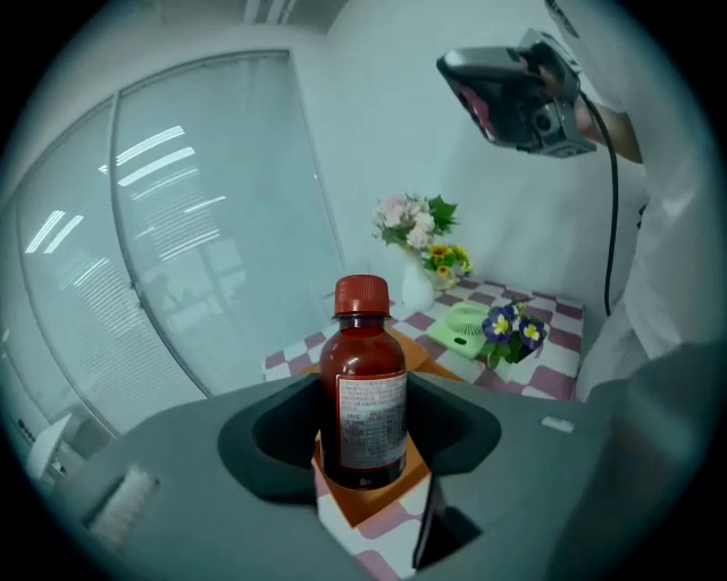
What's the distance to pixel (378, 221) from the camera position? Tell me briefly. -> About 40.2 centimeters from the camera.
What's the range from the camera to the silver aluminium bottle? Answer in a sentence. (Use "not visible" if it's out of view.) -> not visible
Find a small bottle. Give the pixel, then the depth in centimeters. (Use "not visible" if it's out of view.) -> (364, 379), 7.2 centimeters
Pixel (323, 240) from pixel (358, 263), distance? Tell me briefly. -> Around 25.8 centimeters, point to point.
